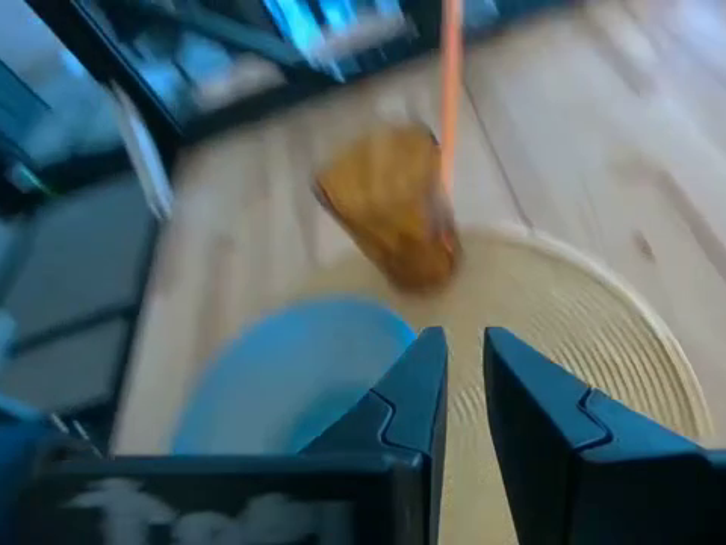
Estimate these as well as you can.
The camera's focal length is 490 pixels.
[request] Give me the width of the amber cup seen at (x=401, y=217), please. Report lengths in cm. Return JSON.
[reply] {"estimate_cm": 7}
